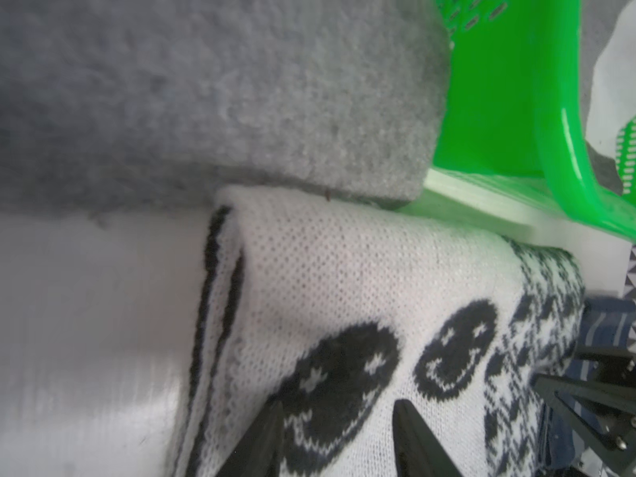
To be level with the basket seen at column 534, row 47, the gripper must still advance 1.4in.
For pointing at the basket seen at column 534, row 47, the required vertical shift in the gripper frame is up.
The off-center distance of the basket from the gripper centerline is 2.7in right.
